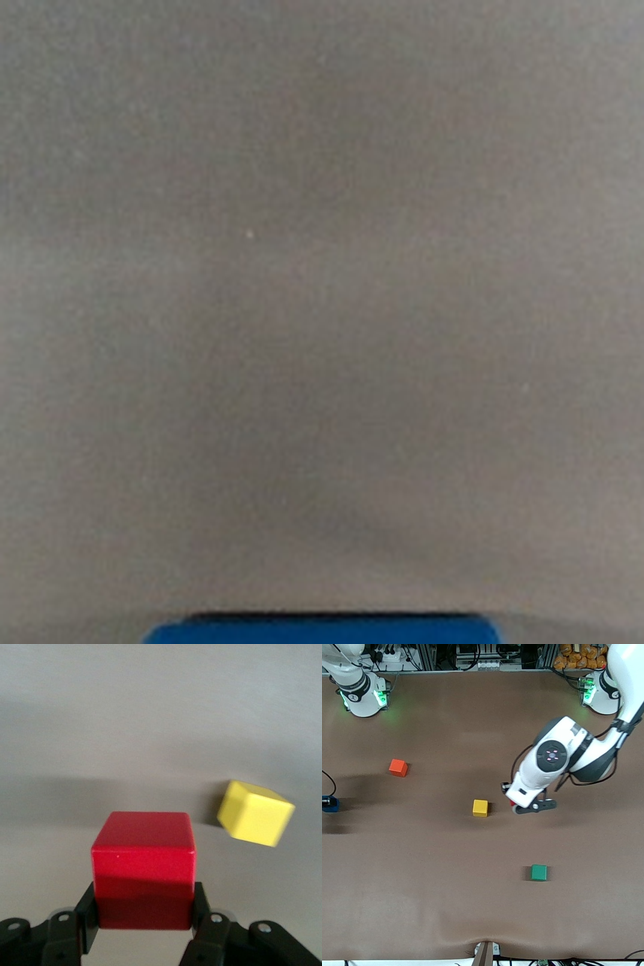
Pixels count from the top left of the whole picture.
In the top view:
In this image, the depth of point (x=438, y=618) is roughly 0.158 m.
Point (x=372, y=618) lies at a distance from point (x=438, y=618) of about 0.009 m.
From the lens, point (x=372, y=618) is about 0.160 m away.
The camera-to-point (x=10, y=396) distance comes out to 0.156 m.
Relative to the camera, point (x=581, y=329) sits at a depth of 0.143 m.
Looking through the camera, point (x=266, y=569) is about 0.159 m away.
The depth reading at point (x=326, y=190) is 0.142 m.
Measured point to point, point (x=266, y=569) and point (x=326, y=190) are 0.053 m apart.
